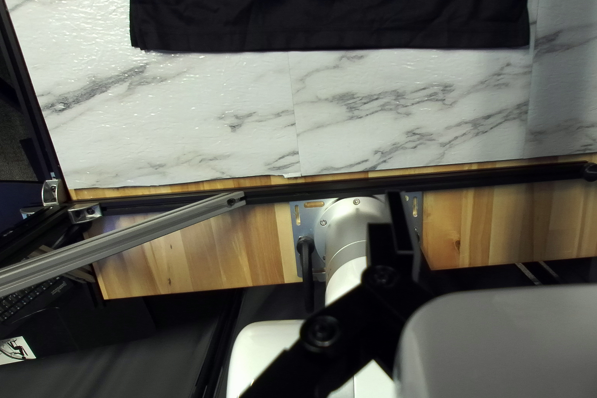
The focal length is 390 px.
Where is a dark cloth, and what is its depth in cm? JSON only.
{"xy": [180, 22], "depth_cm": 45.6}
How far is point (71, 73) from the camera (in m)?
0.470
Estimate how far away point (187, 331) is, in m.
0.990
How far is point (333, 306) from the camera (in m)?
0.103
